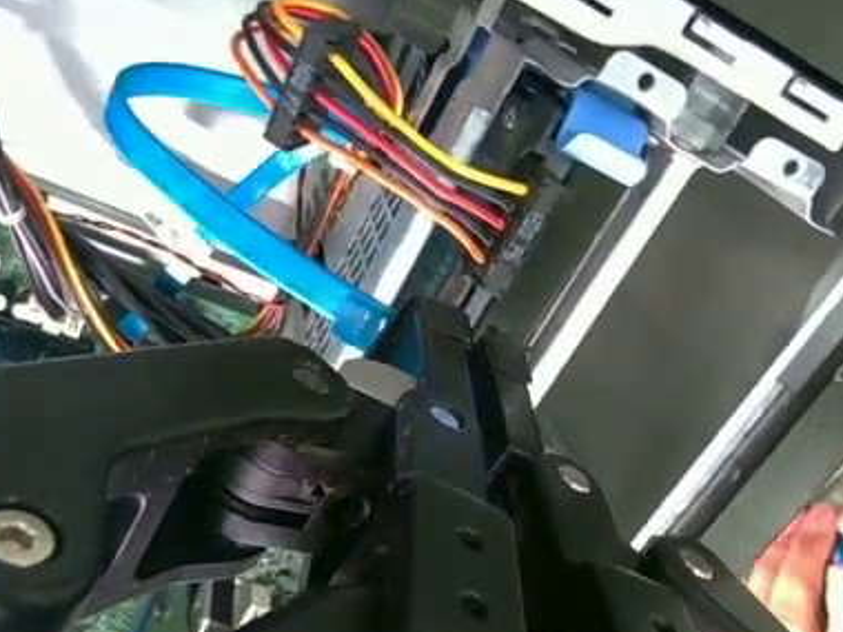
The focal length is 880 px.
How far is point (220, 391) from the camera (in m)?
0.099
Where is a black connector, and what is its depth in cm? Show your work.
Pixel: (327, 38)
Endpoints: (284, 146), (338, 20)
Size in the image = √((338 - 284)² + (146 - 20)²) = 137 px
Real size ≈ 2.4 cm
Distance from the camera = focal length × real size / size in the image = 880 × 2.4 / 137 = 15.4 cm
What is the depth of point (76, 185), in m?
0.308
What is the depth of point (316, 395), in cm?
11.1
